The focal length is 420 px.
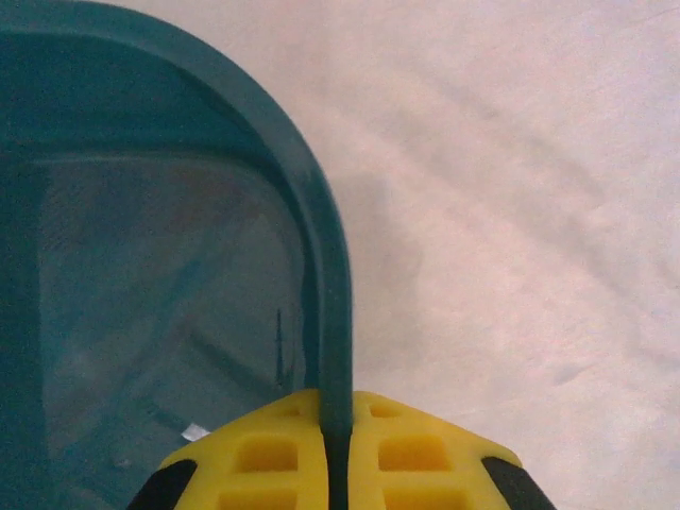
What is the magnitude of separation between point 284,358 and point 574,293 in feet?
0.332

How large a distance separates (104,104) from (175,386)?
93 mm

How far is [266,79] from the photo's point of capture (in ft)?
0.446

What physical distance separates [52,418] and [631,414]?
205 millimetres

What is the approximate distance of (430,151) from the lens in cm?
13.8

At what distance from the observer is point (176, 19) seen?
134 mm

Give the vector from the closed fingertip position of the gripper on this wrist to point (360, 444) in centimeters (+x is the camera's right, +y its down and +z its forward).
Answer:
(0.4, -0.5, -2.6)

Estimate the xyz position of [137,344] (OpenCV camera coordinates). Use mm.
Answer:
(-67, 30, 141)

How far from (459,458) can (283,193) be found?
3.61 inches

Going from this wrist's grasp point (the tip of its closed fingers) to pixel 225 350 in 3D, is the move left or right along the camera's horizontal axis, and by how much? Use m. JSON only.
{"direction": "left", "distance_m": 0.037}

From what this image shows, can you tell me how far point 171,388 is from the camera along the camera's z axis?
0.467 ft

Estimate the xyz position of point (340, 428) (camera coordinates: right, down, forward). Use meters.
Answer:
(0.001, 0.030, 0.072)

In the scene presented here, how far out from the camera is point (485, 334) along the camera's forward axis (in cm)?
14.4

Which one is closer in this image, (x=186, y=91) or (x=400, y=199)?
(x=186, y=91)

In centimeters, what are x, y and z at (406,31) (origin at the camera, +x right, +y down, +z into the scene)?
(2.3, -7.3, 13.4)

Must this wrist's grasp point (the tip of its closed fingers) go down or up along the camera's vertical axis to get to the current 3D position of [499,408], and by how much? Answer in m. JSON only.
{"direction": "down", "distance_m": 0.019}

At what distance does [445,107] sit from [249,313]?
93 millimetres

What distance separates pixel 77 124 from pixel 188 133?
0.036m

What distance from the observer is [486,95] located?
135 millimetres

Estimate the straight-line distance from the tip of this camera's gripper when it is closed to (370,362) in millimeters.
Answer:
54

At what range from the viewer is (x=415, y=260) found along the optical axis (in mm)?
142

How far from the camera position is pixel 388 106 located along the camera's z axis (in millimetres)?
136

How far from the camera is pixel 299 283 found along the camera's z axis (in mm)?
135

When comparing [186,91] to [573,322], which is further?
[573,322]
